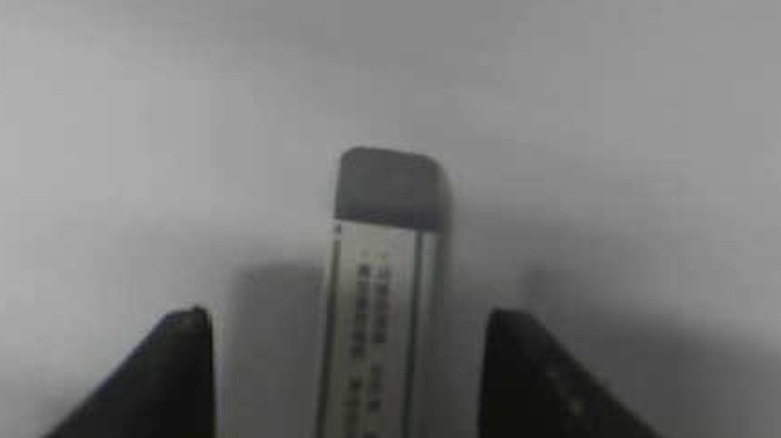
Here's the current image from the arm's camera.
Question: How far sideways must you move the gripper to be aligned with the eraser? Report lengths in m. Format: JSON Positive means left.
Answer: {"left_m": -0.004}

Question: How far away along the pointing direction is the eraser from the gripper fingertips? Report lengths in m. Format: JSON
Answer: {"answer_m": 0.006}

